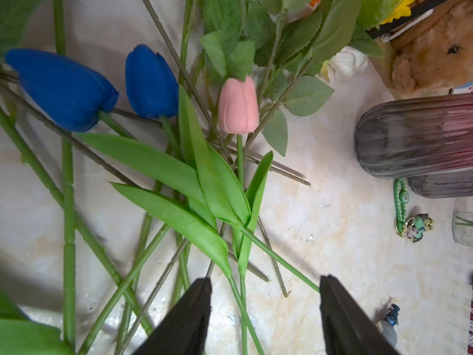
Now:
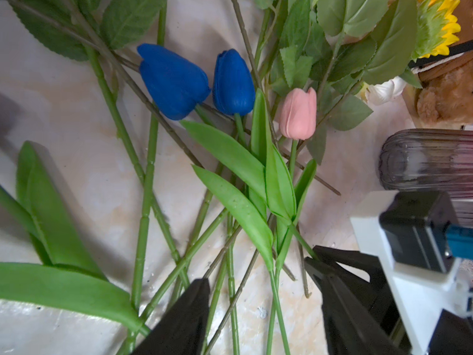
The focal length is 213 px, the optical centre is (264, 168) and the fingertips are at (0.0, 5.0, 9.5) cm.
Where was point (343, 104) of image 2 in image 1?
[301, 87]
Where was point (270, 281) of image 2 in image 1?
[232, 289]
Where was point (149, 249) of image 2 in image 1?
[85, 275]
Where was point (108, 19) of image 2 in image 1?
out of view
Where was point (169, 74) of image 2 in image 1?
[51, 82]
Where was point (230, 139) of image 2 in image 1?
[147, 146]
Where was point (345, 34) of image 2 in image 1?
[286, 10]
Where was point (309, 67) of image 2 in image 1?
[252, 53]
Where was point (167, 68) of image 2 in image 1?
[46, 76]
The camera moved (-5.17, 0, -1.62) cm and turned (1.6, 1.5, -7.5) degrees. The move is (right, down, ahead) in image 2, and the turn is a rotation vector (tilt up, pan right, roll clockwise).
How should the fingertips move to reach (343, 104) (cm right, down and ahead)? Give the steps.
Same point in image 1: (301, 87)
Lens distortion: small
Corrected for the turn = (301, 87) rotated by (-1.6, -1.5, 7.5) degrees = (305, 99)
Shift in x = 305 − 343 = -38 px
Pixels from centre = 305 − 264 = 41 px
Depth = (focal length × move right − pixels from centre × move ahead) ÷ shift = (213 × (-5.17) − 41 × (-1.62)) ÷ (-38) = (-1101.21 − (-66.42)) ÷ (-38) = -1034.79 ÷ (-38) = 27.2 cm
Right of the camera ≈ 10.1 cm
Down from the camera ≈ -7.6 cm
Offset = (right, down, depth) − fingertips = (10.1, -7.6, 27.2) − (0.0, 5.0, 9.5) = (10.1, -12.6, 17.7) cm
Would closing now pinch that exact spot? no
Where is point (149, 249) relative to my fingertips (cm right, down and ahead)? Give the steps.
Same point in image 1: (85, 275)
Lens distortion: small
Corrected for the turn = (85, 275) rotated by (-1.6, -1.5, 7.5) degrees = (59, 259)
Shift in x = 59 − 149 = -90 px
Pixels from centre = 59 − 264 = -205 px
Depth = (focal length × move right − pixels from centre × move ahead) ÷ shift = (213 × (-5.17) − (-205) × (-1.62)) ÷ (-90) = (-1101.21 − 332.1) ÷ (-90) = -1433.31 ÷ (-90) = 15.9 cm
Right of the camera ≈ -8.6 cm
Down from the camera ≈ 5.7 cm
Offset = (right, down, depth) − fingertips = (-8.6, 5.7, 15.9) − (0.0, 5.0, 9.5) = (-8.6, 0.7, 6.4) cm
Would closing now pinch that exact spot? no
